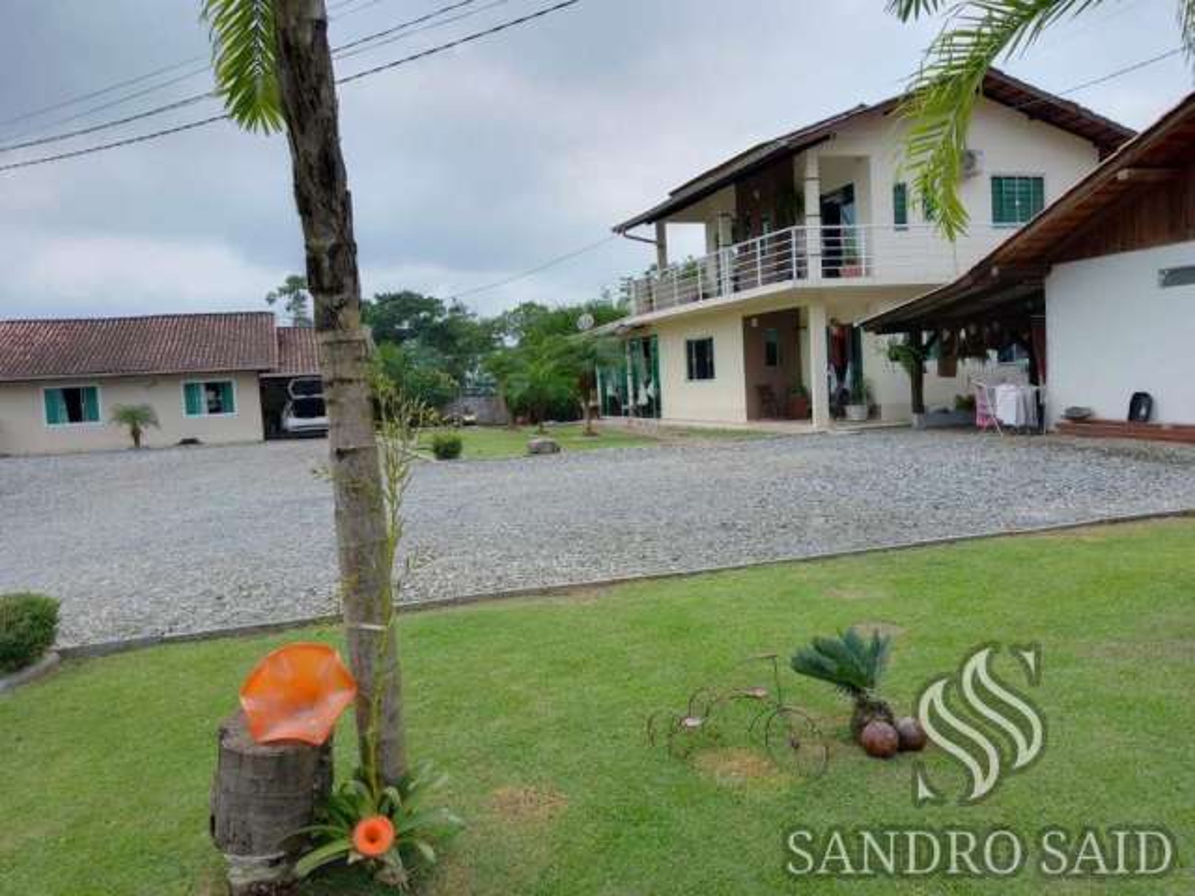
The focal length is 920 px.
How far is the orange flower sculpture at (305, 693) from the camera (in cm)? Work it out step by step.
Opposite edges: (239, 694), (356, 693)
Physical span: about 33.8 cm
Span in the image = sqrt((356 - 239)^2 + (694 - 693)^2) = 117 px
Depth = focal length * physical span / span in the image = 920 * 33.8 / 117 = 265.8 cm
